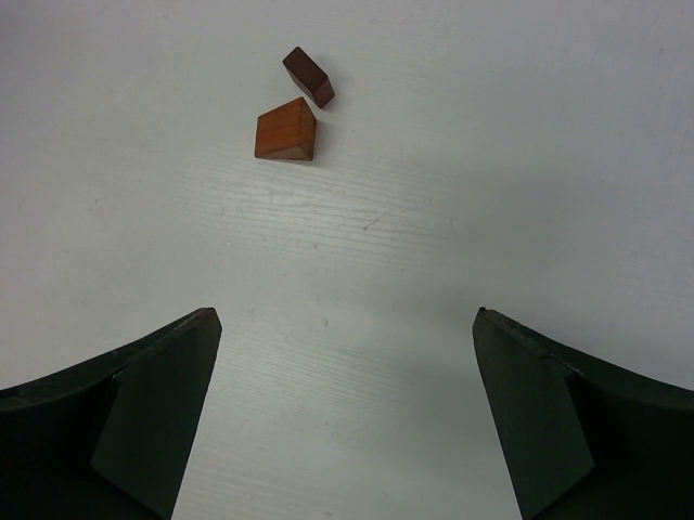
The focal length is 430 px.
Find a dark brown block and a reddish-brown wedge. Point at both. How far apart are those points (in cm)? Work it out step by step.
Dark brown block: at (308, 76), depth ≈ 26.2 cm
Reddish-brown wedge: at (286, 131), depth ≈ 26.1 cm
Difference across the image ≈ 3.7 cm
Depth difference = 26.2 − 26.1 = 0.1 cm
Distance = √(difference across the image² + depth difference²) = √(3.7² + 0.1²) = 3.7 cm
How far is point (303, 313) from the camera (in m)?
0.29
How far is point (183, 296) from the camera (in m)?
0.30
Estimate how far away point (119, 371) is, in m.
0.09
